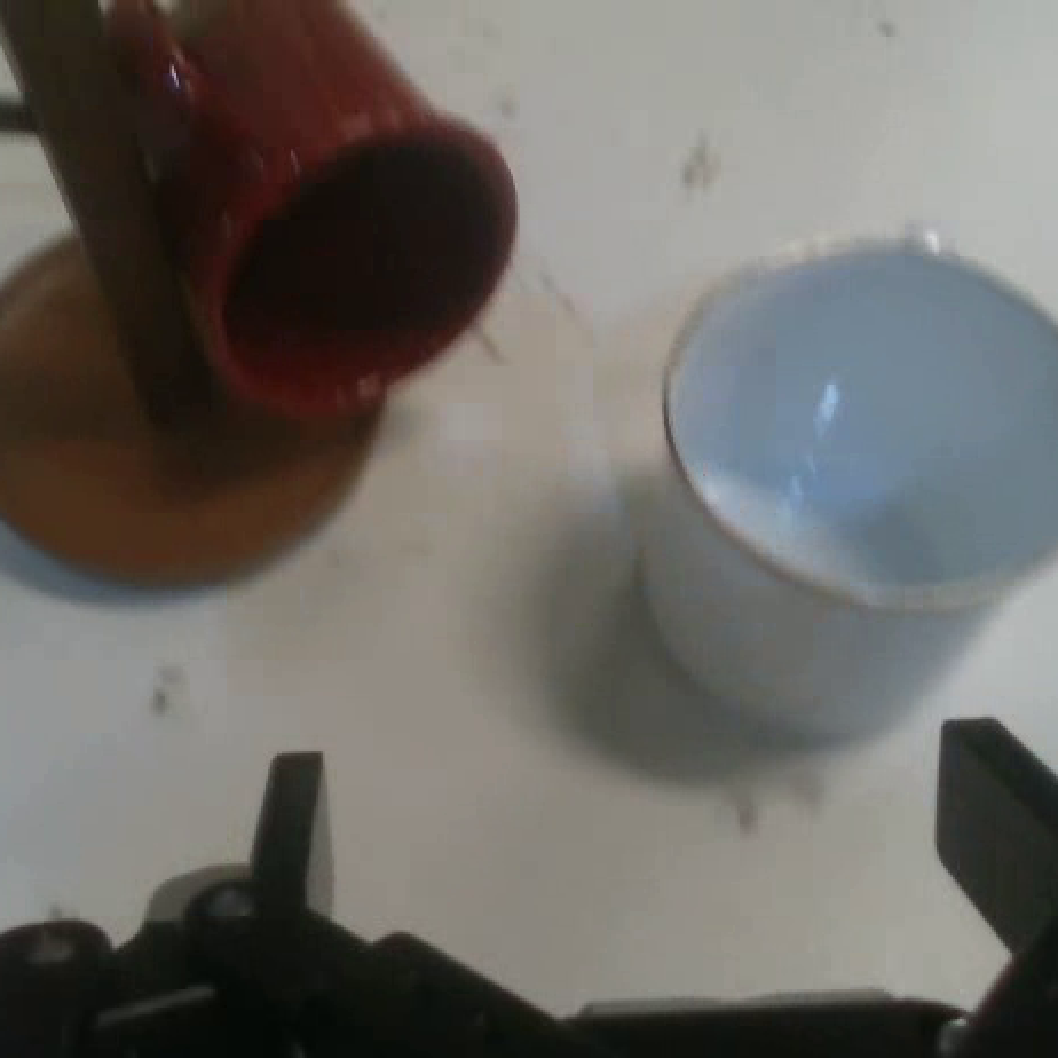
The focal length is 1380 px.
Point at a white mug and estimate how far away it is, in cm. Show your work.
Pixel: (866, 493)
Edges: (669, 650), (1014, 289)
Size in pixels = √((1014 - 669)² + (650 - 289)²) = 499 px
Physical size ≈ 13.7 cm
Depth = focal length × physical size / size in pixels = 1380 × 13.7 / 499 = 37.9 cm
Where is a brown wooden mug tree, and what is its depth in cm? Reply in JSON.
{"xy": [111, 445], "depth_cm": 45.4}
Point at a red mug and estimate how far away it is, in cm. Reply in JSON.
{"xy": [328, 227], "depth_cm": 44.4}
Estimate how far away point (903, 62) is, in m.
0.534
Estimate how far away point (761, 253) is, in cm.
49.5
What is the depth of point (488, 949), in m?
0.382
